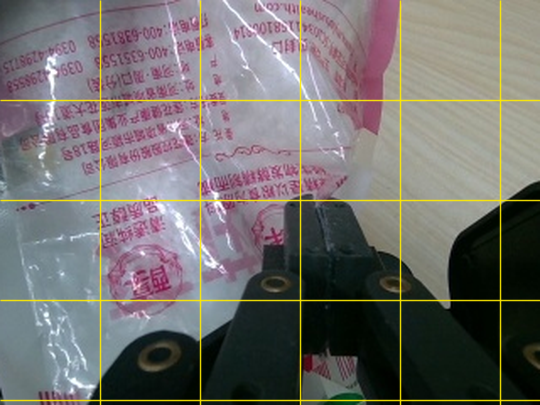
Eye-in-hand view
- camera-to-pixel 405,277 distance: 0.074 m
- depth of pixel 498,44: 0.270 m
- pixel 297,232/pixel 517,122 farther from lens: pixel 517,122
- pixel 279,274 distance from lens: 0.077 m
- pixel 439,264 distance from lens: 0.228 m
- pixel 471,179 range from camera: 0.240 m
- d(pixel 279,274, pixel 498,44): 0.291 m
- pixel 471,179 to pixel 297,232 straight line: 0.198 m
